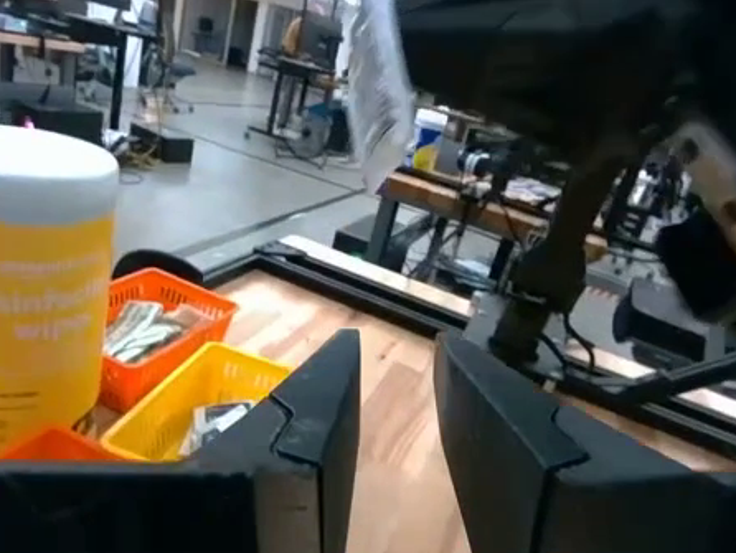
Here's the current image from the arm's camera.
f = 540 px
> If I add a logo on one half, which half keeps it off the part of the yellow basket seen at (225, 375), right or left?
right
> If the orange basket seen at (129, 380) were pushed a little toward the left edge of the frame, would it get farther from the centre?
yes
